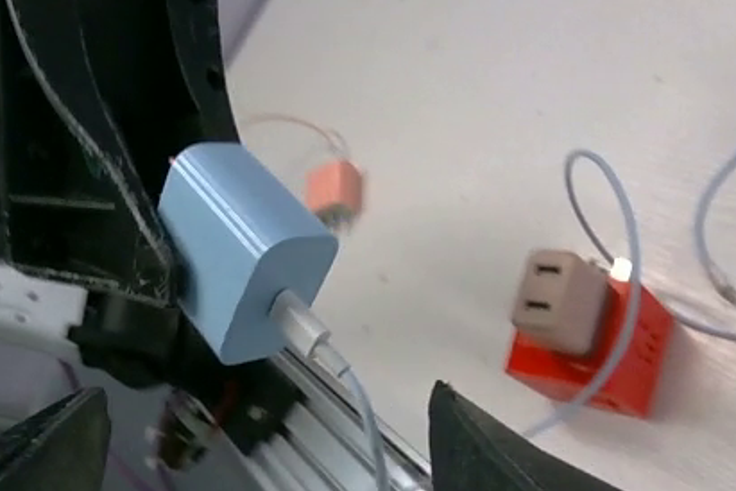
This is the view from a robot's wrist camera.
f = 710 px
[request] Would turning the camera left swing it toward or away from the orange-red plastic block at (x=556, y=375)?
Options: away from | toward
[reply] away from
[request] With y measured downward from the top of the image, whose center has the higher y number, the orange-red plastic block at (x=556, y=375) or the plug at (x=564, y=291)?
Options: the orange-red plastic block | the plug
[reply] the orange-red plastic block
